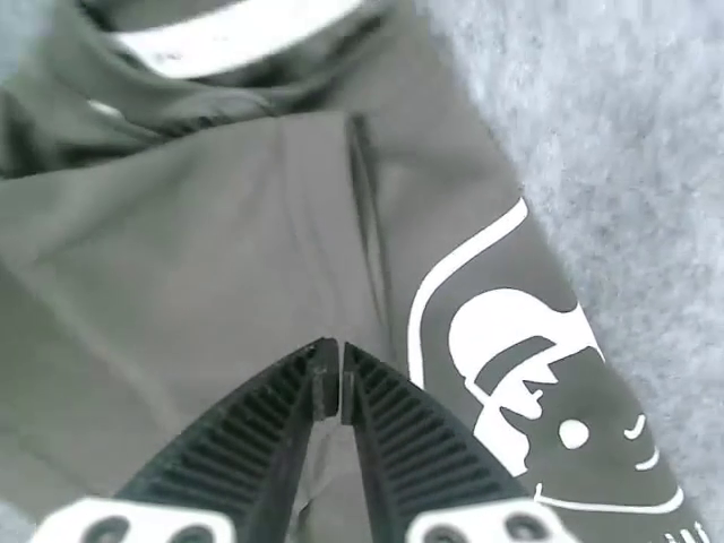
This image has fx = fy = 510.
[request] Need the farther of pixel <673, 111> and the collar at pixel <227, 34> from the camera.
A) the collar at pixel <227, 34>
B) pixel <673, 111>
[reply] B)
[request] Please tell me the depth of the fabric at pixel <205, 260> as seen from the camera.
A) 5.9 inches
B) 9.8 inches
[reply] A)
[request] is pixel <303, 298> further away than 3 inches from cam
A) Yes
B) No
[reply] A)
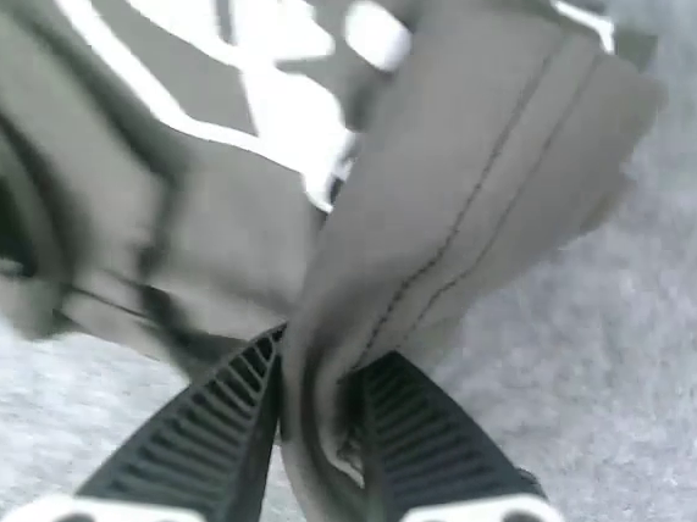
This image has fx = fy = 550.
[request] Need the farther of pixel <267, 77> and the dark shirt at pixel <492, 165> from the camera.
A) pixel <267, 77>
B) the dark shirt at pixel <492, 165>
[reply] A)
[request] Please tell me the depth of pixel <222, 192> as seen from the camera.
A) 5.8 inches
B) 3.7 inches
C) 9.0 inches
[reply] A)
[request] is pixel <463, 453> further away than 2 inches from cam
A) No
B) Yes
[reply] B)
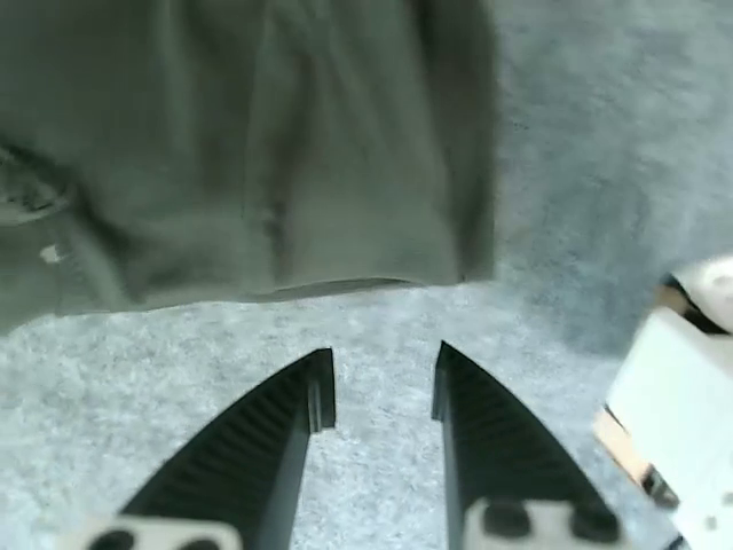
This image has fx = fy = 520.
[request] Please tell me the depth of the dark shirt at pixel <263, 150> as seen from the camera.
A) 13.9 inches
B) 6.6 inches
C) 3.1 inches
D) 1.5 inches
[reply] B)
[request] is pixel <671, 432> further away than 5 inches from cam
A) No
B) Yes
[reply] B)
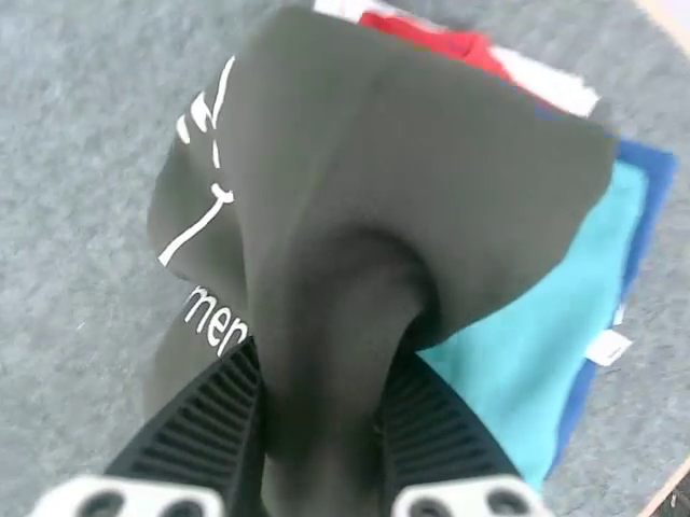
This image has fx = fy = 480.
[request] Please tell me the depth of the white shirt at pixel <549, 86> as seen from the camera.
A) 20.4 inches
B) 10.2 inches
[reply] B)
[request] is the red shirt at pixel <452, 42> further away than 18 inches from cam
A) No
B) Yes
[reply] A)
